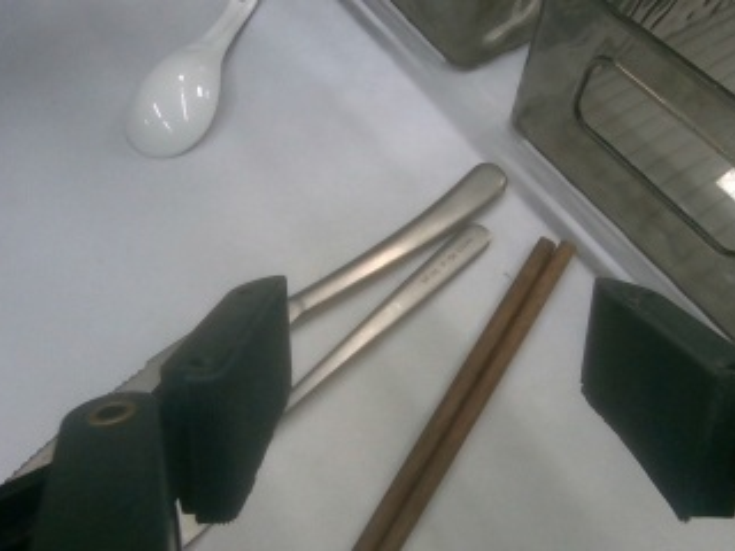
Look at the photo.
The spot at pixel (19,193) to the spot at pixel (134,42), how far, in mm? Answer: about 103 mm
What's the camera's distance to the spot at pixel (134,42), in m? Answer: about 0.272 m
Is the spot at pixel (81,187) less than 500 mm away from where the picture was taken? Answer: yes
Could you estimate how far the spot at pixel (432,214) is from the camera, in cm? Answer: about 21.0 cm
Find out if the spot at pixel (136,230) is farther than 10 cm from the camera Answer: yes
